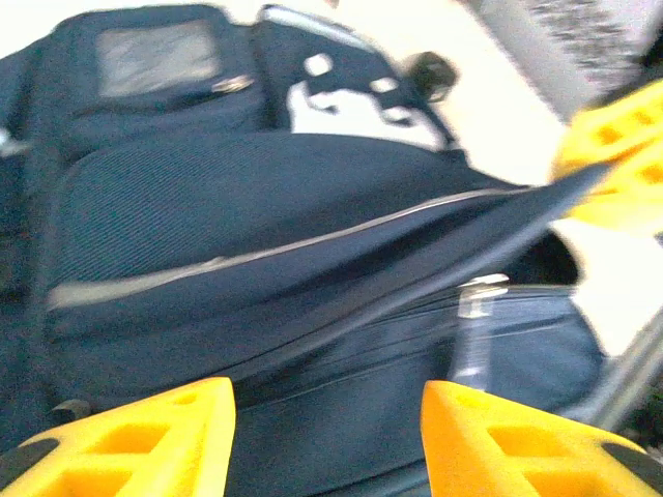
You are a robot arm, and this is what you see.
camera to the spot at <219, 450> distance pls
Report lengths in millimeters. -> 82 millimeters
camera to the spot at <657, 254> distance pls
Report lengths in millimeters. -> 560 millimeters
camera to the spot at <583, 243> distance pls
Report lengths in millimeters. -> 510 millimeters
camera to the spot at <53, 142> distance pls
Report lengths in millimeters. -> 227 millimeters
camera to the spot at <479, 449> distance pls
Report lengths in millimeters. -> 62 millimeters
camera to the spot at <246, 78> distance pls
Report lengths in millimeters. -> 285 millimeters
